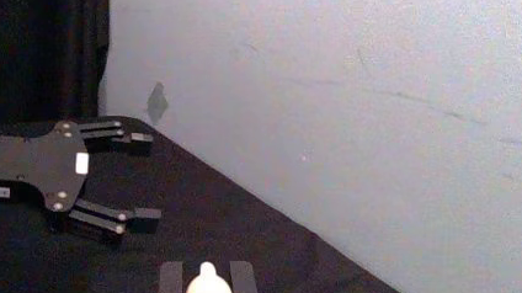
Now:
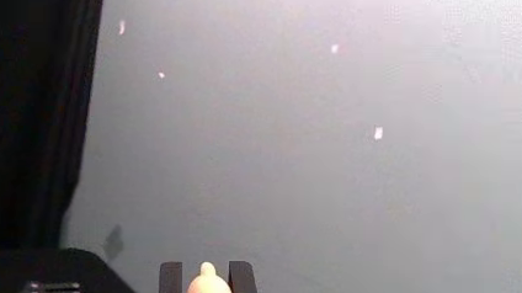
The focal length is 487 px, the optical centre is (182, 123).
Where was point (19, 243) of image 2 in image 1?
[56, 118]
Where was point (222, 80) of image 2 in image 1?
out of view
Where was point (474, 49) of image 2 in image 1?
out of view
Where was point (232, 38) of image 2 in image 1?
out of view
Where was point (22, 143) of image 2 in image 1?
[41, 8]
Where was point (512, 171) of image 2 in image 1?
out of view
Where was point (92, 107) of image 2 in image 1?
out of view
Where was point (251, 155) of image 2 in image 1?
out of view
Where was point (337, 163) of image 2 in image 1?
out of view
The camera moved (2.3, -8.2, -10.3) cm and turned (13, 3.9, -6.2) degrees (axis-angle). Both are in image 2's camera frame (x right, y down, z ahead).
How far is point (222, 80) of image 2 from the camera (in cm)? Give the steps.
Match in image 1: out of view, so can't triangulate
Depth by eye: about 70.9 cm
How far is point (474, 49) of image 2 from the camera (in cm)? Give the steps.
Match in image 1: out of view, so can't triangulate
Depth by eye: about 42.9 cm
